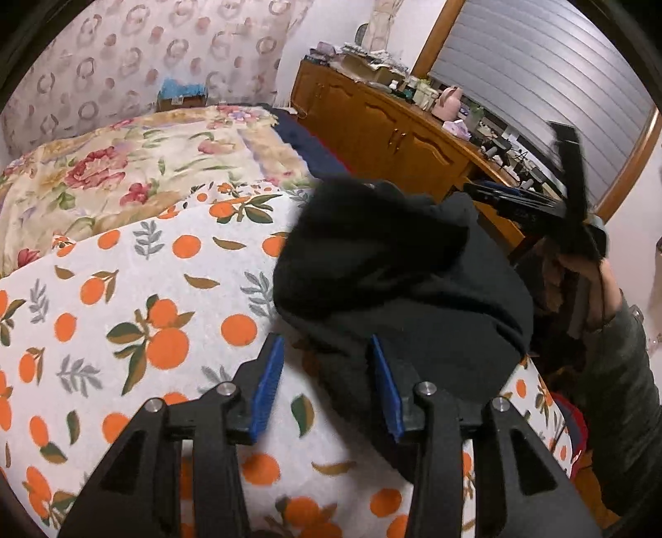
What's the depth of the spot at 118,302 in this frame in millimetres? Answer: 122 mm
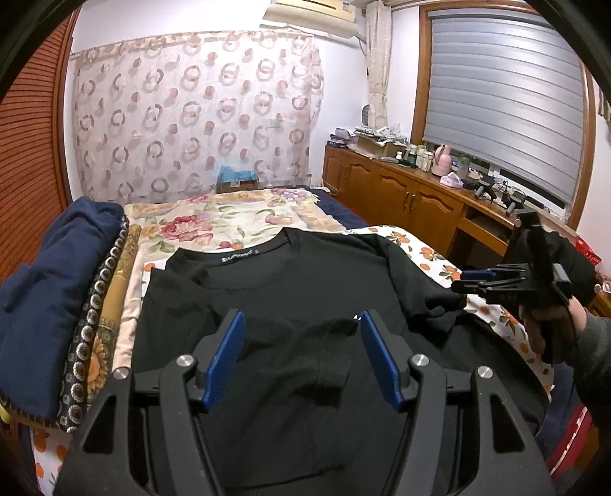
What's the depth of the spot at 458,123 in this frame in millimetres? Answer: 1310 mm
